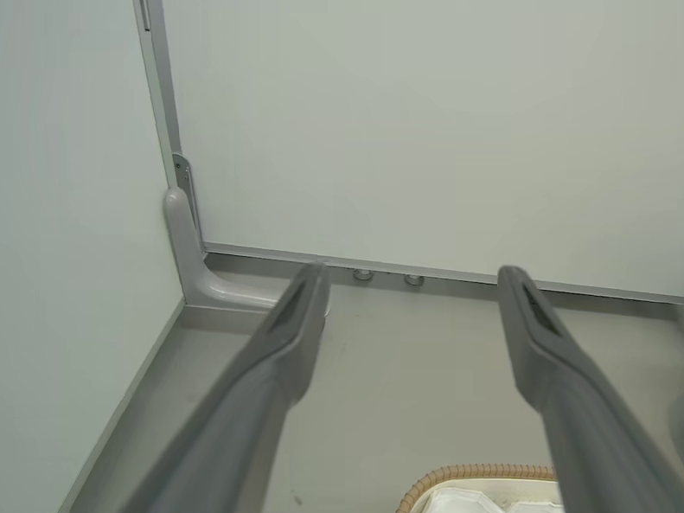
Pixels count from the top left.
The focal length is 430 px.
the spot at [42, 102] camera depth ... 34 cm.
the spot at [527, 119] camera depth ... 57 cm.
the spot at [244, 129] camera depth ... 63 cm.
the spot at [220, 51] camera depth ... 57 cm.
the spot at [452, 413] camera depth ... 61 cm.
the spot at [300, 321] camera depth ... 9 cm.
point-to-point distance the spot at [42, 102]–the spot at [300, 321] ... 36 cm.
